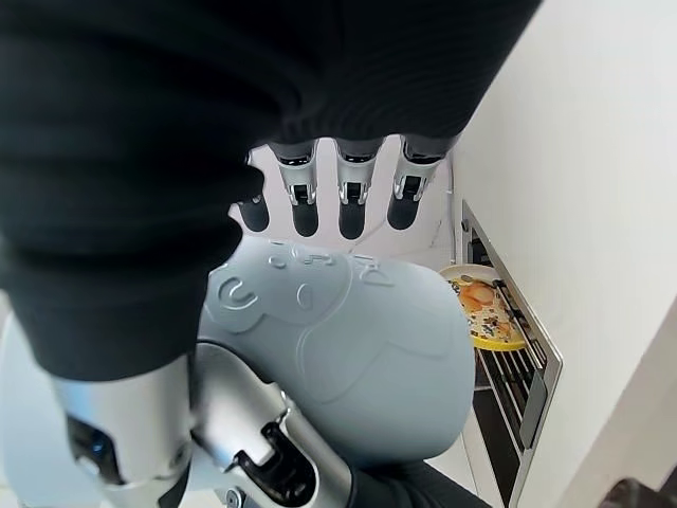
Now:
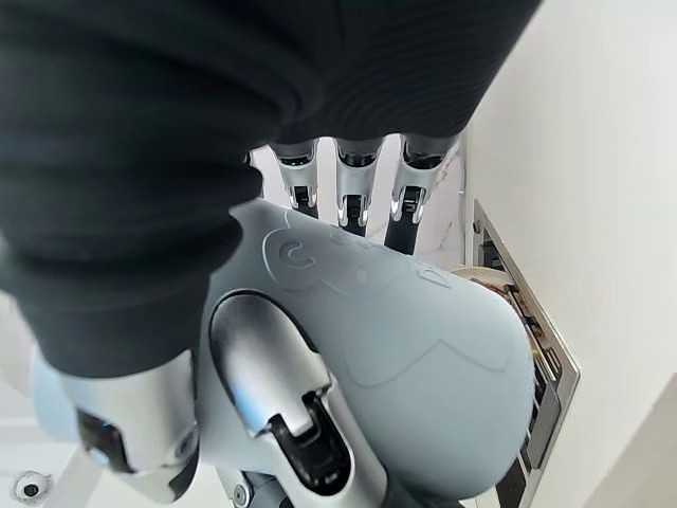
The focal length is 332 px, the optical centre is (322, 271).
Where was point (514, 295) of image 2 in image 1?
[502, 290]
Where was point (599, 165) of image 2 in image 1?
[570, 175]
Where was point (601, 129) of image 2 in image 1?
[571, 143]
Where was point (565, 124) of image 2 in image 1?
[540, 135]
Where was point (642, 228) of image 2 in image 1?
[608, 233]
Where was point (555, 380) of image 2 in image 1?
[542, 368]
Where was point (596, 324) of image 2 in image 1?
[573, 317]
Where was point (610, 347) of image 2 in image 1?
[587, 337]
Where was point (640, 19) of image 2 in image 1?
[602, 48]
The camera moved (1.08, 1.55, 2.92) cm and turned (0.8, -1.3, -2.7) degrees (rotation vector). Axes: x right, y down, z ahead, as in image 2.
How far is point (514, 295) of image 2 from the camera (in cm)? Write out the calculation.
In image 1: (502, 290)
Lens distortion: small
Without the rotation = (502, 290) rotated by (-0.8, 1.3, 2.7) degrees = (511, 304)
Disparity in y = 304 - 295 = 9 px, too small to triangulate
Estimated depth ~ 52.2 cm
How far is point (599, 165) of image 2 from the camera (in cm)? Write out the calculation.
In image 1: (570, 175)
Lens distortion: small
Without the rotation = (570, 175) rotated by (-0.8, 1.3, 2.7) degrees = (585, 190)
Disparity in y = 190 - 165 = 25 px
Pixels from centre = 190 - 271 = -81 px
Depth = (focal length * move down - pixels from centre * move ahead) / disparity = (332 * 1.55 - (-81) * 2.92) / 25 = (514.6 - (-236.52)) / 25 = 751.12 / 25 = 30.0 cm
